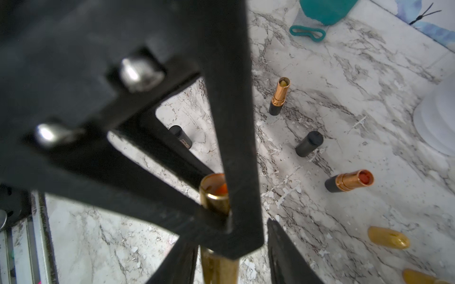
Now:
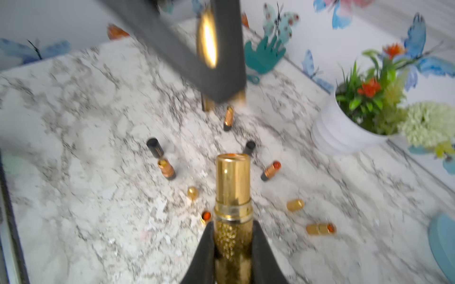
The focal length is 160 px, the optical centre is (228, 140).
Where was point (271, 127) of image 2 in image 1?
[343, 108]
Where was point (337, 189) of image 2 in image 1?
out of view
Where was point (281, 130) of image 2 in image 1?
[360, 112]
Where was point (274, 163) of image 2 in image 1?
[360, 173]
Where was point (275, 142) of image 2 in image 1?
[349, 132]
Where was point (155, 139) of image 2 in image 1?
[178, 126]
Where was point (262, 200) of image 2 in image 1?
[327, 219]
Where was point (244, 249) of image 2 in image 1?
moved
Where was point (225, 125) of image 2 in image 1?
[273, 105]
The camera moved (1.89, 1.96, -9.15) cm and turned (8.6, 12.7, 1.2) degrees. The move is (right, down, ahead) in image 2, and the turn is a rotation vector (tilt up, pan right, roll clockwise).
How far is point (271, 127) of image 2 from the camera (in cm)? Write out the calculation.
Match in image 1: (343, 108)
Lens distortion: small
With the camera's turn undone = (343, 108) rotated by (-8.6, -12.7, -1.2) degrees = (294, 133)
Shift in x = 294 - 271 = 23 px
Pixels from centre = 294 - 228 = 66 px
Depth = (focal length * move right - pixels from centre * move ahead) / shift = (160 * 1.89 - 66 * (-9.15)) / 23 = (302.4 - (-603.9)) / 23 = 906.3 / 23 = 39.4 cm
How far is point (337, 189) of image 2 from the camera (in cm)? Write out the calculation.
Match in image 1: out of view, so can't triangulate
Depth ~ 33.7 cm
